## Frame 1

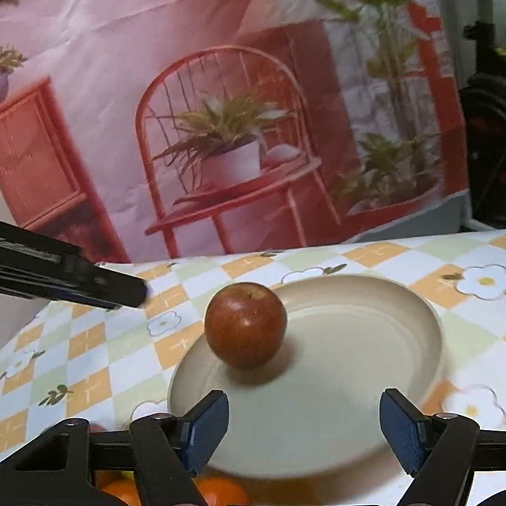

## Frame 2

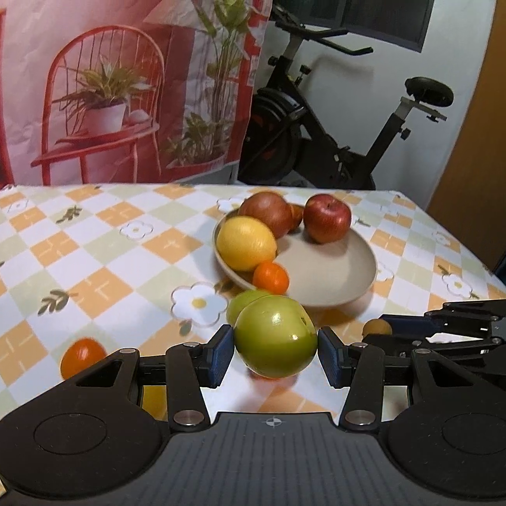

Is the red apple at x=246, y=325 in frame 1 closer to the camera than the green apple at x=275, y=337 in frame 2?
No
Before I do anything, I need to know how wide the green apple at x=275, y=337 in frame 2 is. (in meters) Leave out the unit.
0.040
